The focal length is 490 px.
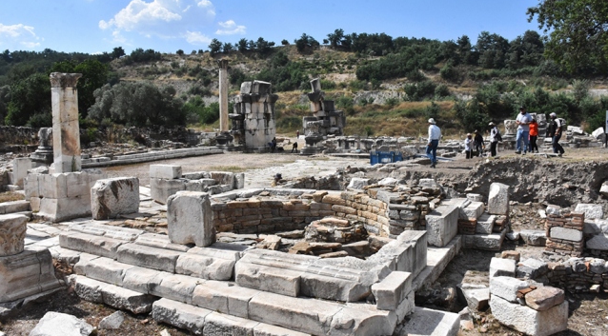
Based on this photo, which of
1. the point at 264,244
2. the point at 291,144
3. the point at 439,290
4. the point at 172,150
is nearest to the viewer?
the point at 439,290

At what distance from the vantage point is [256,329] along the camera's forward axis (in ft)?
15.0

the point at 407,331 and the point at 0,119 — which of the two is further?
the point at 0,119

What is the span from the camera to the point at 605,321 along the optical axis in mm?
5492

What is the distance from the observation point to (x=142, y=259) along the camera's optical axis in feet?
19.6

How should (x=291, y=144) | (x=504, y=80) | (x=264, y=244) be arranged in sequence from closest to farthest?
(x=264, y=244)
(x=291, y=144)
(x=504, y=80)

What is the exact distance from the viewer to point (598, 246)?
7168 mm

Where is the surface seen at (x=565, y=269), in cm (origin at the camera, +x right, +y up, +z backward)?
(339, -132, -638)

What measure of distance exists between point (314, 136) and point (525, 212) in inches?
627

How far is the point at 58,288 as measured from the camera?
6.08m

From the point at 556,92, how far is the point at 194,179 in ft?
124

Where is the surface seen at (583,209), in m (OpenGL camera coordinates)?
(4.68, -0.70, -8.25)

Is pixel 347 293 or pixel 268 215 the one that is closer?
pixel 347 293

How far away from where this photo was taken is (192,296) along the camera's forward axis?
523 cm

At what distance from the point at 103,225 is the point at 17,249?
1349 millimetres

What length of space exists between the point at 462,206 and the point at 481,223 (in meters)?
0.41

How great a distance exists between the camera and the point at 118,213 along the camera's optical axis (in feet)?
27.6

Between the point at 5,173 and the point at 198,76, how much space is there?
60462mm

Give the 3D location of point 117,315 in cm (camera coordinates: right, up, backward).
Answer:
(-205, -162, -541)

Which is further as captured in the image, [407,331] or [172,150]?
[172,150]

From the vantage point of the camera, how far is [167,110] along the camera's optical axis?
33343 mm

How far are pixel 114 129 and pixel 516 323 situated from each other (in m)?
28.2

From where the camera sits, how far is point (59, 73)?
12.4 meters
